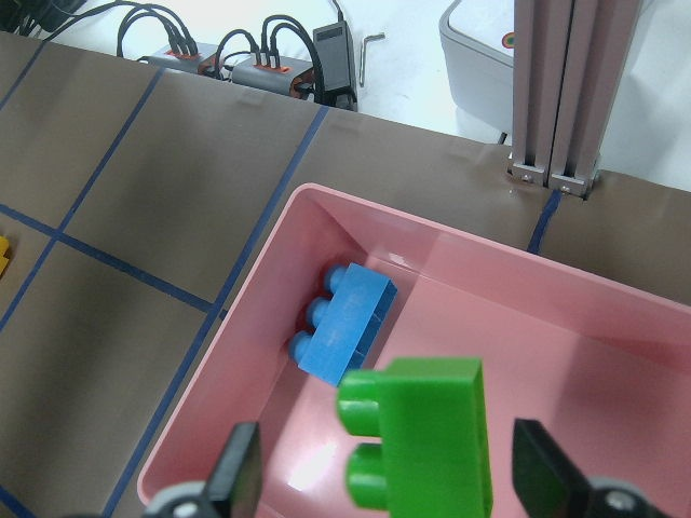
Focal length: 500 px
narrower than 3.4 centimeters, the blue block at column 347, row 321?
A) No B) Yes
A) No
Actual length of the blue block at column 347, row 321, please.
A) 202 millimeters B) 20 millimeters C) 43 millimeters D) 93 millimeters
D) 93 millimeters
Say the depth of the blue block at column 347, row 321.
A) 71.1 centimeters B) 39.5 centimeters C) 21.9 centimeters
B) 39.5 centimeters
